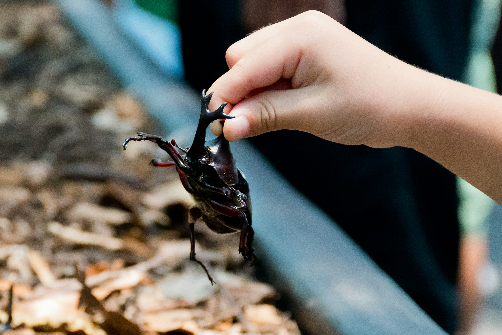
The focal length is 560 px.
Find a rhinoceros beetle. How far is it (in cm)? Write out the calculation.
Location: (211, 182)
Opposite edges: (202, 91), (252, 263)
Size in pixels = √((252 − 202)² + (263 − 91)²) = 179 px
Actual size ≈ 7.5 cm
Distance from the camera = focal length × actual size / size in pixels = 560 × 7.5 / 179 = 23.5 cm
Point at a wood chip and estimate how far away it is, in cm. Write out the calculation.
Location: (83, 237)
Opposite edges: (47, 227), (121, 246)
Size in pixels = √((121 − 47)² + (246 − 227)²) = 76 px
Actual size ≈ 5.1 cm
Distance from the camera = focal length × actual size / size in pixels = 560 × 5.1 / 76 = 37.6 cm
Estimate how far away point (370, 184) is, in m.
0.490
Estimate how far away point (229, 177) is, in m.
0.237
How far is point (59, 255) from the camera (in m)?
0.350
